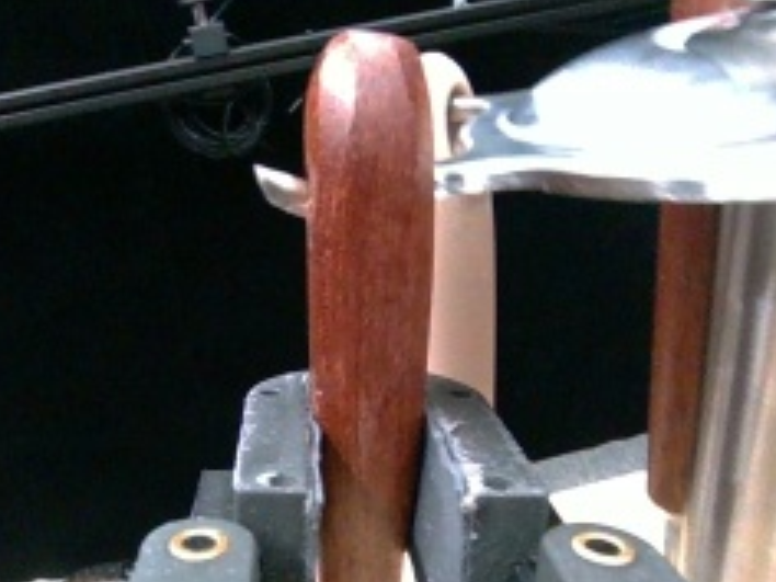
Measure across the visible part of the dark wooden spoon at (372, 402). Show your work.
True span ≈ 1.3 cm
Edges: (313, 404), (422, 401)
Span in the image = √((422 - 313)² + (404 - 401)²) = 109 px
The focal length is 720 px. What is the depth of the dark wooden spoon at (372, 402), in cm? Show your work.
Depth = focal length × true span / span in the image = 720 × 1.3 / 109 = 8.6 cm
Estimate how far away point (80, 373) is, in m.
1.111
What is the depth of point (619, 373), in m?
1.277
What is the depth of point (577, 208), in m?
1.113
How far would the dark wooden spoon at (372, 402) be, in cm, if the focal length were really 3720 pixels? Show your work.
Depth = focal length × true span / span in the image = 3720 × 1.3 / 109 = 44.4 cm
